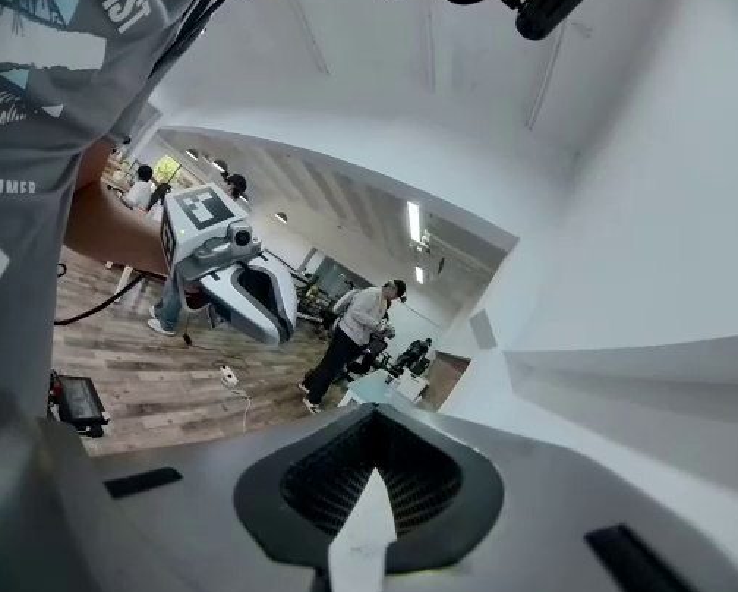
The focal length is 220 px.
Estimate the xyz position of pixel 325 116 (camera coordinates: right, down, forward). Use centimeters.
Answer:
(-39.6, -161.5, 166.3)

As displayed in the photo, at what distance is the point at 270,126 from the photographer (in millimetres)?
1835

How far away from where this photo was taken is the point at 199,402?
4.185 feet

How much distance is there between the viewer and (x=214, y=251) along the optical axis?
7.81 inches

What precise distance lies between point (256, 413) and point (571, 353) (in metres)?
2.034

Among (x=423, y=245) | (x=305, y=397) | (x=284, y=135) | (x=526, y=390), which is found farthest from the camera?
(x=423, y=245)

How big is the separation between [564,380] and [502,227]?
885mm

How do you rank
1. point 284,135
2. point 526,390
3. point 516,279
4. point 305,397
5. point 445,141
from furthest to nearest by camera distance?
1. point 305,397
2. point 284,135
3. point 445,141
4. point 516,279
5. point 526,390

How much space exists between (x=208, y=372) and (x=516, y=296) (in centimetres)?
229.5

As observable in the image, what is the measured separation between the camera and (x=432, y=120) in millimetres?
1393

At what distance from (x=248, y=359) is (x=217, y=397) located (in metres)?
0.840

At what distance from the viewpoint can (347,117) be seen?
62.79 inches

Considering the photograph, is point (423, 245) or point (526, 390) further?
point (423, 245)

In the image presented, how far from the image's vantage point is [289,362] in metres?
2.911

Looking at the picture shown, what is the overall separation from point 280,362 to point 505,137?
331.6cm

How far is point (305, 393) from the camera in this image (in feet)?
7.918

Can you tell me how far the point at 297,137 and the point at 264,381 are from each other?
2384 millimetres

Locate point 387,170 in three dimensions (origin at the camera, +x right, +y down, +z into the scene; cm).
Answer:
(12.0, -84.4, 137.3)

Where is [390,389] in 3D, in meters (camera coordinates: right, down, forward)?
(0.195, 0.864, 1.948)

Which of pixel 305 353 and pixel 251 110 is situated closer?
pixel 251 110

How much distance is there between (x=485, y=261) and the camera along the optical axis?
282.2cm

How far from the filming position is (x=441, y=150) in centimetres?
132.7

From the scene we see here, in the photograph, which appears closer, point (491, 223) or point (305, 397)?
point (491, 223)
